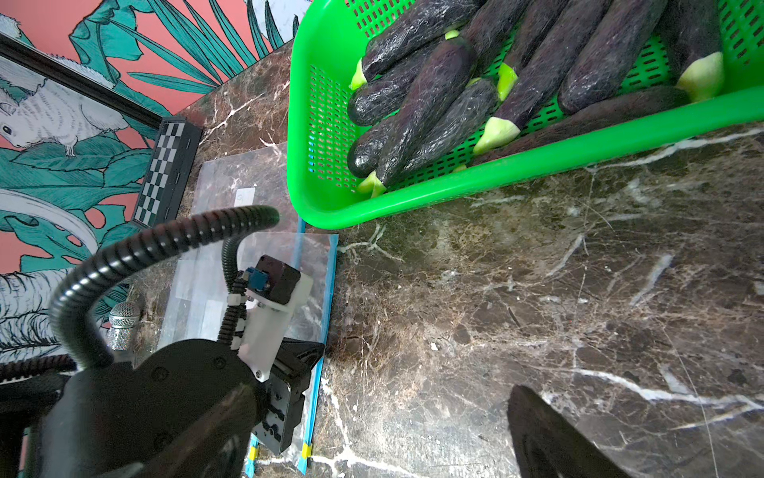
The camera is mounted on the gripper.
(1) How much approach distance remains between the fingertips and the green basket near (538, 166)? Answer in cm. Format: JSON
Solution: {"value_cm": 10.6}
(2) Estimate how far the green basket near (538, 166) sits to the left or right of the gripper tips. Answer in cm. Format: JSON Use signs: + is right.
Solution: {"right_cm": 9.7}
(3) What's the image-vertical offset of the green basket near (538, 166) from the gripper's line in the wrist camera? Answer in cm. Format: JSON Count up as positive.
Solution: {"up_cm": 5.5}
